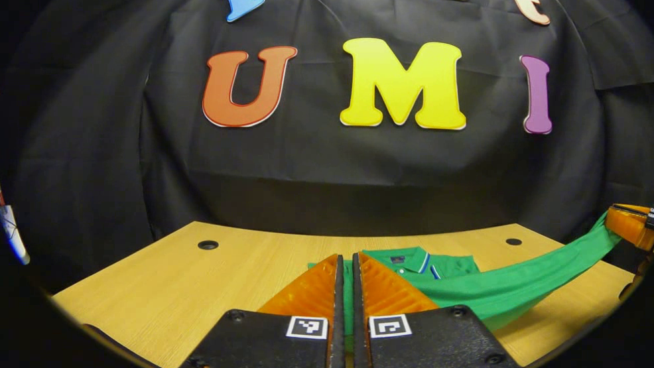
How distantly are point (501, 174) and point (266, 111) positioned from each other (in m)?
0.730

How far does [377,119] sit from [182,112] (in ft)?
2.155

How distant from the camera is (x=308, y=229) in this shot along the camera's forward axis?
60.5 cm

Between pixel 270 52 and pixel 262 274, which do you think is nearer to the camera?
pixel 262 274

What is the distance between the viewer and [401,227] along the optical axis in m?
0.563

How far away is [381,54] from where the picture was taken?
0.477 m

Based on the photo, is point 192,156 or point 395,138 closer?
point 395,138

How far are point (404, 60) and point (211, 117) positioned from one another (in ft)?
2.027

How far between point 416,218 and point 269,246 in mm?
405

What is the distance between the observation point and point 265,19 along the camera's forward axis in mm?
519

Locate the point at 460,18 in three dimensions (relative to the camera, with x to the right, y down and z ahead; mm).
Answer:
(412, -612, 381)

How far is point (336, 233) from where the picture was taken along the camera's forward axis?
1.957 feet

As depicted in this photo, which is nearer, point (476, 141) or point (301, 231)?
point (476, 141)

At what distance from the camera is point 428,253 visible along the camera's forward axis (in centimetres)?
44.9

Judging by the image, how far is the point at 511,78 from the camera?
1.241 feet

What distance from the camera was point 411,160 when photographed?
0.506 m

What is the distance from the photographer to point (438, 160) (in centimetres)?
49.2

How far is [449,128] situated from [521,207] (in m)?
0.426

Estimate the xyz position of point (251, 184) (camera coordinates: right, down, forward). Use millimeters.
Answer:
(-220, 5, 593)

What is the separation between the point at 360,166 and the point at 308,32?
52.1 cm

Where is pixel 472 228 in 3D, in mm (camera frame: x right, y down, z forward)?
(443, 169, 537)
